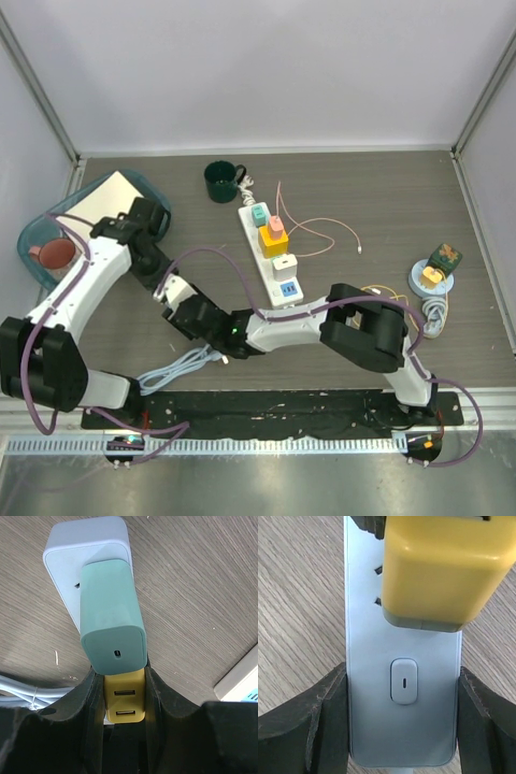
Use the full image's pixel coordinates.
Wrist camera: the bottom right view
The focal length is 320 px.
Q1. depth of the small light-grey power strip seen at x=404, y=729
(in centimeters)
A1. about 12.8 centimeters

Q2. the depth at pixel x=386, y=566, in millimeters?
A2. about 66 millimeters

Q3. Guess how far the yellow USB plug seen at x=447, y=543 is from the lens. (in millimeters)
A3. about 57 millimeters

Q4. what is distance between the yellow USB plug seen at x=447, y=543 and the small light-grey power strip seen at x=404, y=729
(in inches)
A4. about 3.5 inches

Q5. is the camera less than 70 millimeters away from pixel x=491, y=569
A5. yes

